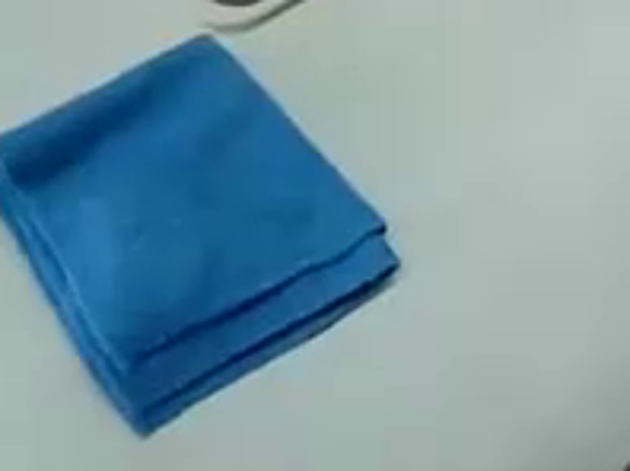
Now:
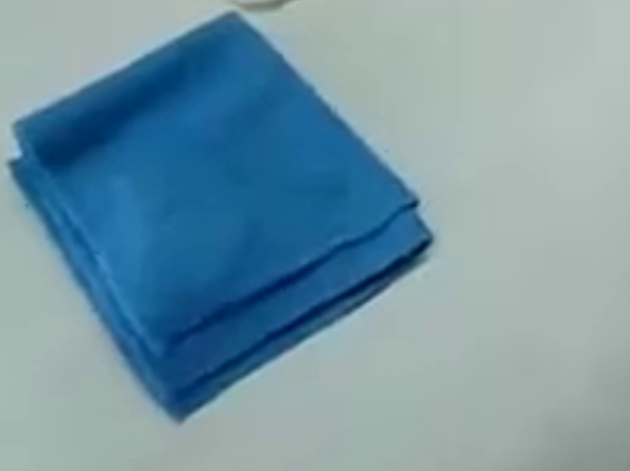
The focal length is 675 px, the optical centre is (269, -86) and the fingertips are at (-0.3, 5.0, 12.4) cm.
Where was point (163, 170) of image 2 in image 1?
[134, 190]
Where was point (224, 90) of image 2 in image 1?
[194, 112]
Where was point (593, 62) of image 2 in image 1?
[573, 84]
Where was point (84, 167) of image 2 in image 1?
[56, 186]
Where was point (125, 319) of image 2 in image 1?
[93, 338]
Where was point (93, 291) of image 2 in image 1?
[63, 308]
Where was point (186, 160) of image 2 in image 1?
[157, 180]
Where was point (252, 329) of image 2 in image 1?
[215, 350]
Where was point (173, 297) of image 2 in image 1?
[140, 316]
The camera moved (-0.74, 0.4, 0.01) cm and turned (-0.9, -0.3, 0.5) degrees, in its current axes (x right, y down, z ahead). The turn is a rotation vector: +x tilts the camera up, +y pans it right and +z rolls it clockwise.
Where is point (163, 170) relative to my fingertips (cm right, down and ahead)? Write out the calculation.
Same point in image 1: (134, 190)
Lens distortion: too large to triangulate
Depth ≈ 19.2 cm
Right of the camera ≈ -3.2 cm
Down from the camera ≈ 7.7 cm
Offset = (right, down, depth) − fingertips = (-3.2, 7.7, 19.2) − (-0.3, 5.0, 12.4) = (-2.9, 2.7, 6.8) cm
Between the fingers? no
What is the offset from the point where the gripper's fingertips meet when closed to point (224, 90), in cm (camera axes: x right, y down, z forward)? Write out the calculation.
Same point in image 1: (194, 112)
Lens distortion: small
With the camera's turn undone = (194, 112) rotated by (0.9, 0.3, -0.5) degrees = (200, 101)
Parallax in x = 200 − 224 = -24 px
Pixels from centre = 200 − 269 = -69 px
Depth = (focal length × move right − pixels from centre × move ahead) / parallax = (675 × (-0.74) − (-69) × 0.01) / (-24) = (-499.5 − (-0.69)) / (-24) = -498.81 / (-24) = 20.8 cm
Right of the camera ≈ -1.4 cm
Down from the camera ≈ 5.6 cm
Offset = (right, down, depth) − fingertips = (-1.4, 5.6, 20.8) − (-0.3, 5.0, 12.4) = (-1.1, 0.6, 8.4) cm
Between the fingers? no
